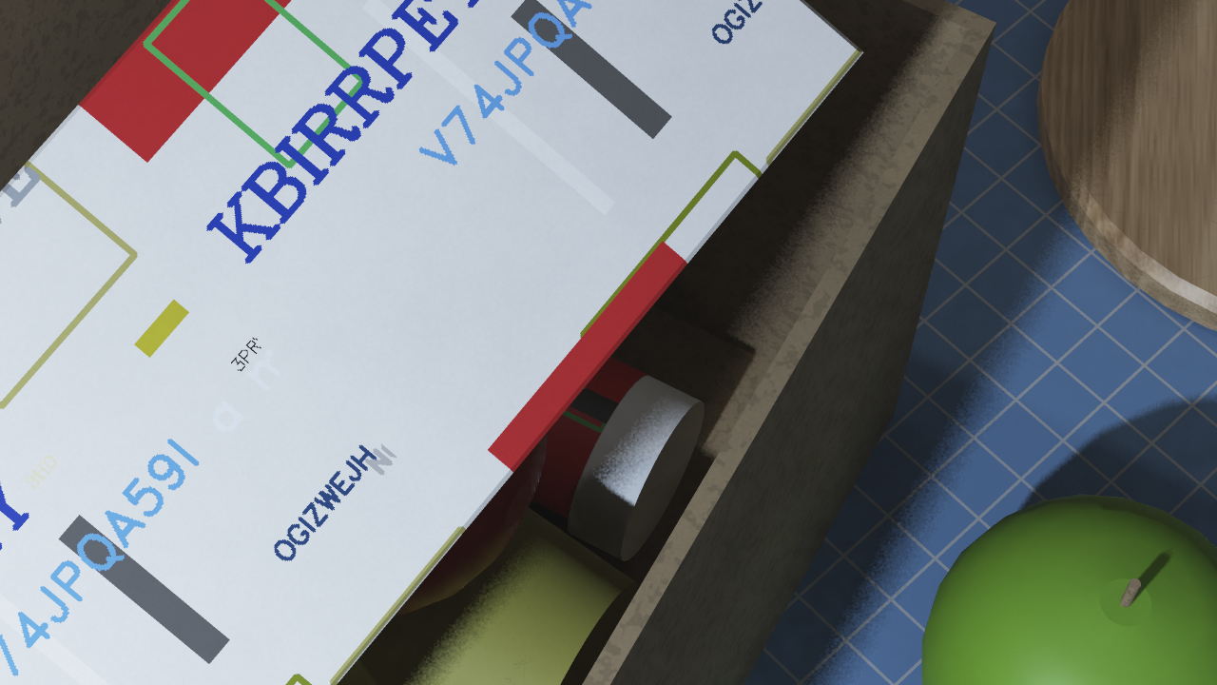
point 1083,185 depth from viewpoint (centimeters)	66.6
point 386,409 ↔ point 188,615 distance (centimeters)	4.6
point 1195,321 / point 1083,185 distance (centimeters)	4.8
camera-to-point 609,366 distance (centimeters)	60.2
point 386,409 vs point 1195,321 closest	point 386,409
